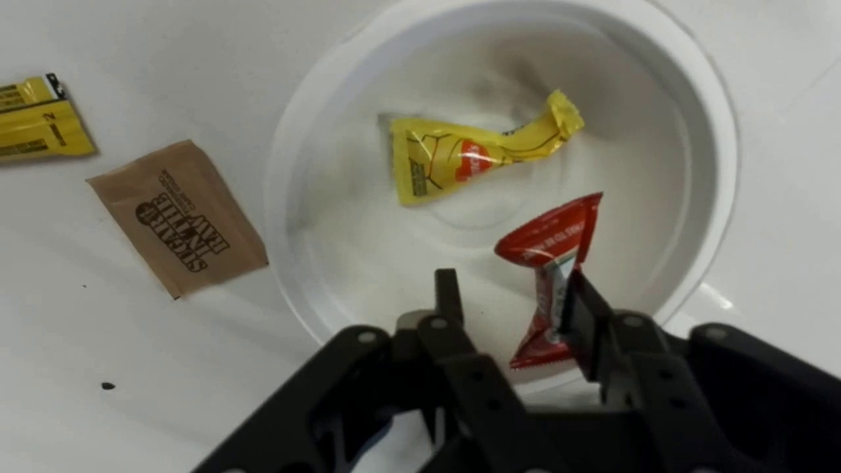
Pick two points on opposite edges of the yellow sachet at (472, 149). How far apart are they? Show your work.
Real size ~ 7.0 cm
Opposite edges: (391, 164), (578, 131)
Size in the image = sqrt((578 - 391)**2 + (164 - 131)**2) = 190 px
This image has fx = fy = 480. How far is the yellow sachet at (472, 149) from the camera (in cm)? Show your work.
Depth = focal length * real size / size in the image = 480 * 7.0 / 190 = 17.7 cm
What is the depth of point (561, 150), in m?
0.198
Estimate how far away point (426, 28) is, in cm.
12.5
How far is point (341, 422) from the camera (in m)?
0.100
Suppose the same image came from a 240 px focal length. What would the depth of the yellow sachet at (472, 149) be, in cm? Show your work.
Depth = focal length * real size / size in the image = 240 * 7.0 / 190 = 8.8 cm
